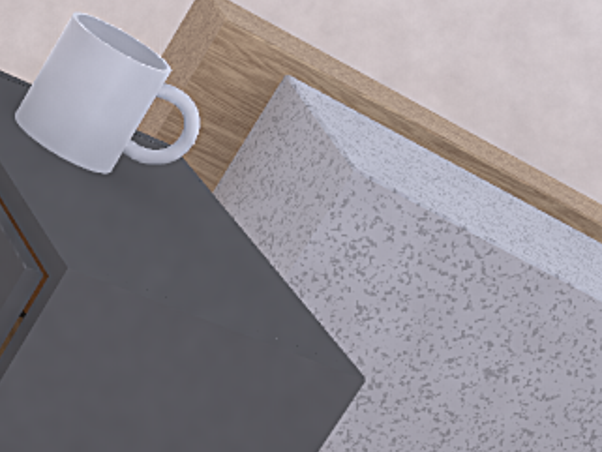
Which is more close to camera, point (x=132, y=422) or point (x=167, y=122)? Answer in a sentence. Of point (x=132, y=422) and point (x=167, y=122), the shallower in depth is point (x=132, y=422).
Which is more close to camera, point (x=126, y=51) or point (x=147, y=402)? Answer in a sentence. Of point (x=126, y=51) and point (x=147, y=402), the shallower in depth is point (x=147, y=402).
Depth to the mug at (x=102, y=98), please. Answer in a sentence. Along the camera's viewing axis, the mug at (x=102, y=98) is 44.2 inches out.
Work out how far point (x=109, y=182) is from the camera's viewpoint. Answer in a sentence. The range from the camera to point (x=109, y=182) is 45.0 inches.
